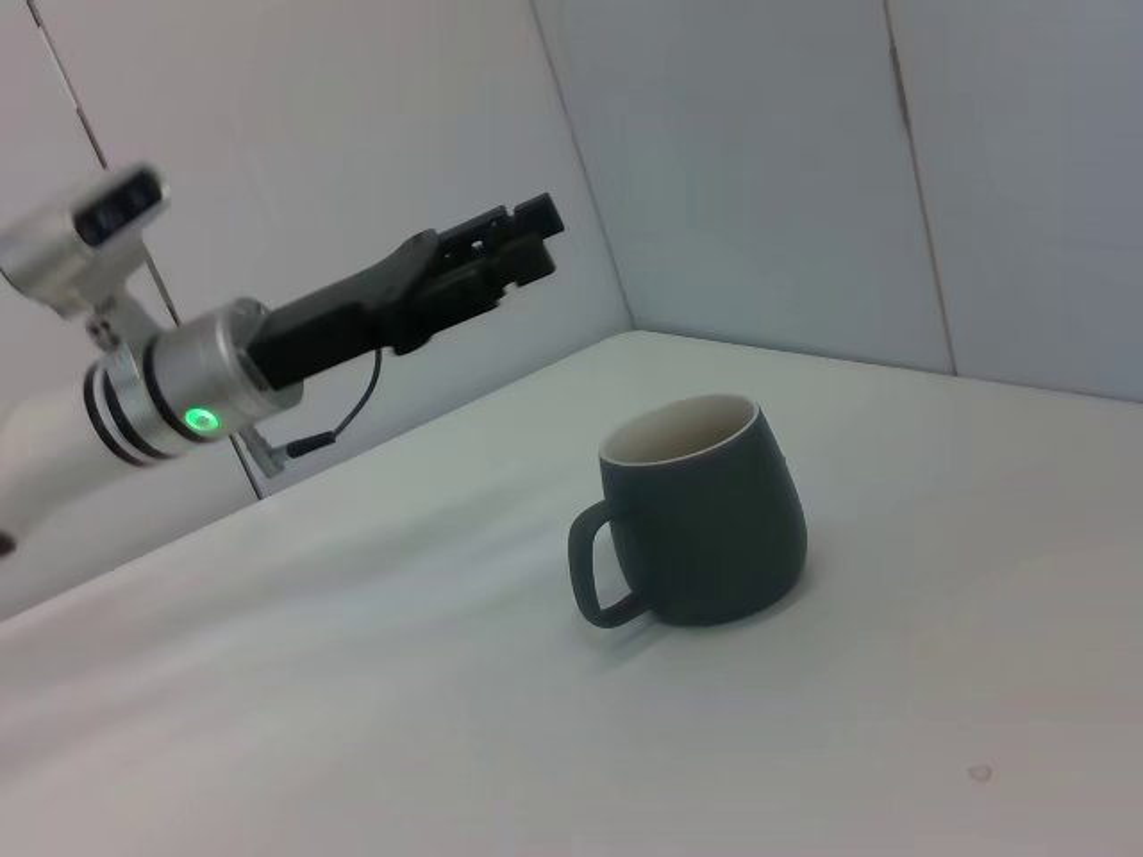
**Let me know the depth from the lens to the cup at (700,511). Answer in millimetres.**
482

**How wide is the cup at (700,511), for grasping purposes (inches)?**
4.3

